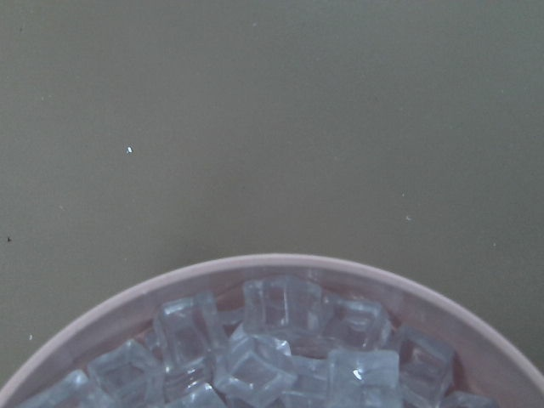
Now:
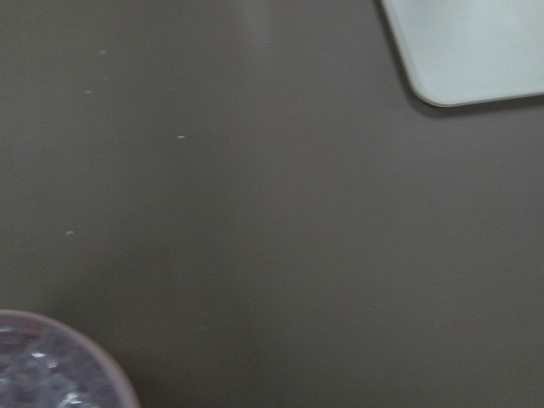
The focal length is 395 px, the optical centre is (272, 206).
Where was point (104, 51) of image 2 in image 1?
out of view
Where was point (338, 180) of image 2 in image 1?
out of view
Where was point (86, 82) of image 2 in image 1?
out of view
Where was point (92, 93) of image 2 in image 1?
out of view
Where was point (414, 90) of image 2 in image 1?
out of view
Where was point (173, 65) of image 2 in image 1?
out of view
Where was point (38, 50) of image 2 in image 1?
out of view
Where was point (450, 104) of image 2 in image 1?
out of view
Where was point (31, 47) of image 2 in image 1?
out of view
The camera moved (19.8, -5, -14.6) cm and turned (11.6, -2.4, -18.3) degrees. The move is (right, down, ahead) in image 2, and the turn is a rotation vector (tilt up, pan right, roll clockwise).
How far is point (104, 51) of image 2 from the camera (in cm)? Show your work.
In image 1: out of view, so can't triangulate
Depth ≈ 45.3 cm
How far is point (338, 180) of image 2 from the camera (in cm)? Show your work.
In image 1: out of view, so can't triangulate
Depth ≈ 41.2 cm
